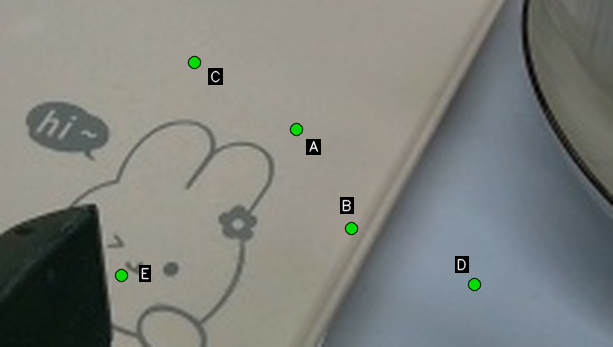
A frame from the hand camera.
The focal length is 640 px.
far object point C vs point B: Point C
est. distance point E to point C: 8.1 cm
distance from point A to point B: 4.0 cm
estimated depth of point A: 20.3 cm
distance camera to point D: 17.1 cm
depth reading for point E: 18.0 cm
